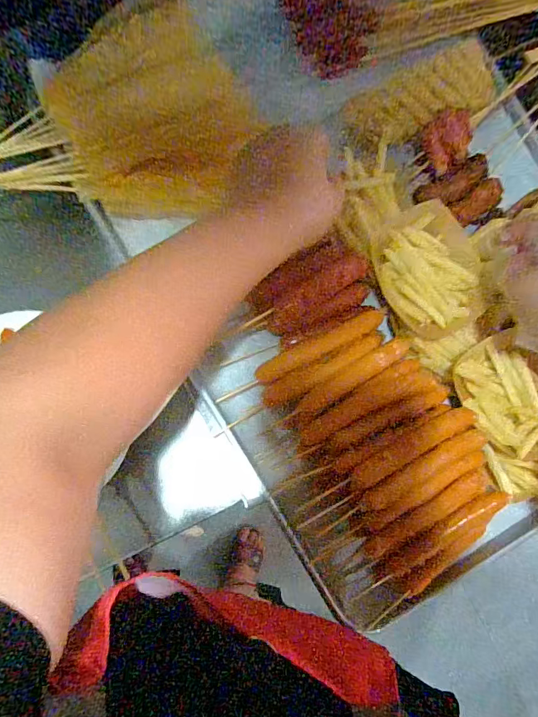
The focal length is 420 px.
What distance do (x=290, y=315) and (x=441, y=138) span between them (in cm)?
21.3

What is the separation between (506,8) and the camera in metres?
0.472

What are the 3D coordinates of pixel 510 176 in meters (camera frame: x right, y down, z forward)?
(0.233, -0.157, 0.444)

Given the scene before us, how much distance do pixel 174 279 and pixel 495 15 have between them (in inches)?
16.86

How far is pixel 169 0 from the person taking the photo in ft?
1.483

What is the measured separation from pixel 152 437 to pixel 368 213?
0.973ft

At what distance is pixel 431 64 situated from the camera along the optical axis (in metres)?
0.475

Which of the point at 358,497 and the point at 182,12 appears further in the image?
the point at 182,12

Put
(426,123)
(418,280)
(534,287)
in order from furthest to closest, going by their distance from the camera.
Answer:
1. (426,123)
2. (418,280)
3. (534,287)

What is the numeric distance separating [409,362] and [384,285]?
0.231 ft

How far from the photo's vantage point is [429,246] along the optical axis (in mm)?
395

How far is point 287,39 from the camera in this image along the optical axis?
0.481 metres

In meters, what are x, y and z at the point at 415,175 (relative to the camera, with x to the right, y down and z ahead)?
(0.142, -0.157, 0.447)

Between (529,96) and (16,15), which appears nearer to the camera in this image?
(16,15)

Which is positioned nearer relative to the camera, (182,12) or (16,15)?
(16,15)

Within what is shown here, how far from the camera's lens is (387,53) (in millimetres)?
484

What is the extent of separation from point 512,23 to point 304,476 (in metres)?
0.466

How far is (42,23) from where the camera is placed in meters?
0.404

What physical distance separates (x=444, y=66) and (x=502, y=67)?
5.3 cm

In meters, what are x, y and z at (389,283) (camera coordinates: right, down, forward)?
(0.107, -0.054, 0.390)

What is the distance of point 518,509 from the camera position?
0.370 metres

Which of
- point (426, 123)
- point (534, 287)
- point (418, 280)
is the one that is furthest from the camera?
point (426, 123)

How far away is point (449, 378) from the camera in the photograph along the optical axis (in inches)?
14.75
